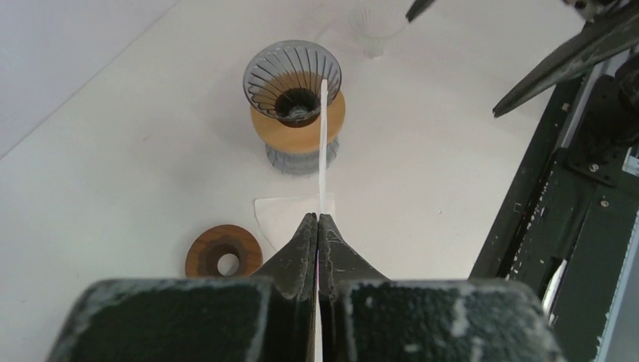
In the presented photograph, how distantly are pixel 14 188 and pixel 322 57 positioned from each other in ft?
1.690

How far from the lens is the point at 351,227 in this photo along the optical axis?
0.458 metres

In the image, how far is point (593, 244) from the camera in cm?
43.0

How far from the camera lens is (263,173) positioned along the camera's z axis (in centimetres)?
49.7

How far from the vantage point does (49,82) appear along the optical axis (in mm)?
529

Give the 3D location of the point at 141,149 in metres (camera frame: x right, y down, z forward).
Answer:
(-0.286, -0.051, 0.523)

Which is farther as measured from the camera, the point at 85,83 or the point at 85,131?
the point at 85,83

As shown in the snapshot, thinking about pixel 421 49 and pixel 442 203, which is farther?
pixel 421 49

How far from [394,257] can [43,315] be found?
1.550 feet

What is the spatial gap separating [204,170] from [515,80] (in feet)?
1.761

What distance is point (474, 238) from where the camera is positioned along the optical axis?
0.445 m

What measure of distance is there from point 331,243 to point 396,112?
18.21 inches

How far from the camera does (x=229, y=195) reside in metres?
0.485

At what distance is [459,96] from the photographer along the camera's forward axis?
1.765 ft

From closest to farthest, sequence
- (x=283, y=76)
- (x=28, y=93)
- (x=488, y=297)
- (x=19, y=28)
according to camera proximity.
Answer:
(x=488, y=297), (x=283, y=76), (x=19, y=28), (x=28, y=93)

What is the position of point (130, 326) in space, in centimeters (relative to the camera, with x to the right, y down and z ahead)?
(-1.8, 1.4, 3.1)

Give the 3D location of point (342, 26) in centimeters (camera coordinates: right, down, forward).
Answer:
(4.3, -29.2, 61.2)

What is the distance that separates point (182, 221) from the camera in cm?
47.2

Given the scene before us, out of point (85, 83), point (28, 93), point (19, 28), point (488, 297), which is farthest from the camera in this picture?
point (85, 83)

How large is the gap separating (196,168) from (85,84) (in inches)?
11.19

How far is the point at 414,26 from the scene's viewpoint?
0.603 meters

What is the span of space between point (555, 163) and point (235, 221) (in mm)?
482

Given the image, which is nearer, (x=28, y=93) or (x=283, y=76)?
(x=283, y=76)
